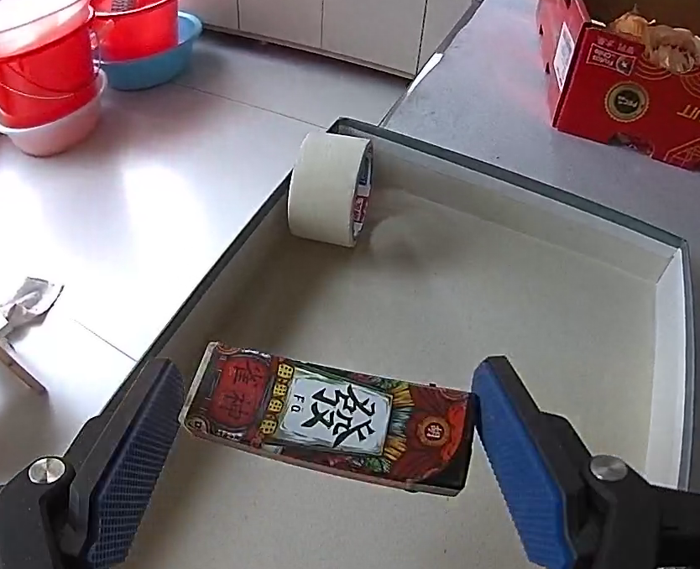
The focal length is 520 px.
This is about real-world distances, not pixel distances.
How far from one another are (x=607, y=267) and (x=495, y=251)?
0.223 feet

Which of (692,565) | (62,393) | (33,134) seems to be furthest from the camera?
(33,134)

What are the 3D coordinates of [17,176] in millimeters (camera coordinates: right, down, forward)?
(-812, -247, 1050)

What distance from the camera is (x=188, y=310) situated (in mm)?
190

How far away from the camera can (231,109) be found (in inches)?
49.10

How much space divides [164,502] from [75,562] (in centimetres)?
12.0

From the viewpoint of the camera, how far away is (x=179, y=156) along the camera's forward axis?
3.681 ft

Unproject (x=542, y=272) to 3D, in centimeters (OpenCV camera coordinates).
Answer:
(10.0, -0.5, 25.6)

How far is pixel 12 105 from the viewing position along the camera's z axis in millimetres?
976

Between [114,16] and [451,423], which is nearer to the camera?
[451,423]

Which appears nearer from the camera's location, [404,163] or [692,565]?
[692,565]

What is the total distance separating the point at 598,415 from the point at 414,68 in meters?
1.236

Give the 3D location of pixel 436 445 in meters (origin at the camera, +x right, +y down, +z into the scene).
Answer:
(0.019, 0.036, 0.109)

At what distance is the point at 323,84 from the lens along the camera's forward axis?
1.343m

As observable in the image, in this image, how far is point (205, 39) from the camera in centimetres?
149.2

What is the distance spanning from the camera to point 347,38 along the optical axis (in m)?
1.281

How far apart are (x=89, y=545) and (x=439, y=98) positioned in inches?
14.24

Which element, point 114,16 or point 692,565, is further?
point 114,16

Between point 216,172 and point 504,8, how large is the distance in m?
0.762

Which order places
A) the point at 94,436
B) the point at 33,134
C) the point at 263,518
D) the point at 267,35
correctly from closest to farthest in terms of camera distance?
1. the point at 94,436
2. the point at 263,518
3. the point at 33,134
4. the point at 267,35

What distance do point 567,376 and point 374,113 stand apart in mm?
1155

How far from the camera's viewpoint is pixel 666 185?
0.323 metres

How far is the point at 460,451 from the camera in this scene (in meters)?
0.108
